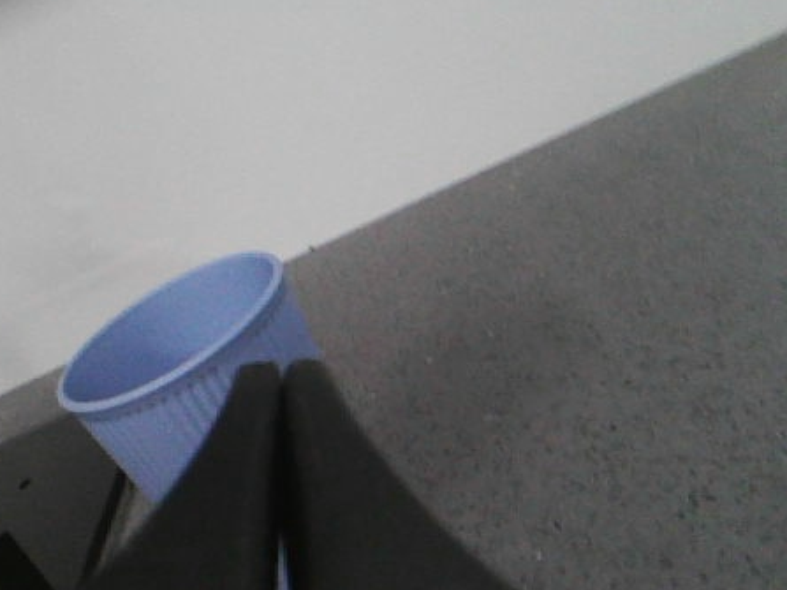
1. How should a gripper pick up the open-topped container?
Grasp it gently by the rim.
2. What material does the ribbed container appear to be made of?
The container appears to be made of plastic.
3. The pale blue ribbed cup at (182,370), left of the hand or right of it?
left
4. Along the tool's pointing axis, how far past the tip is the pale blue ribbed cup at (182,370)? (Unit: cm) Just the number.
11.5
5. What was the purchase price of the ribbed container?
The purchase price cannot be determined from the photo.
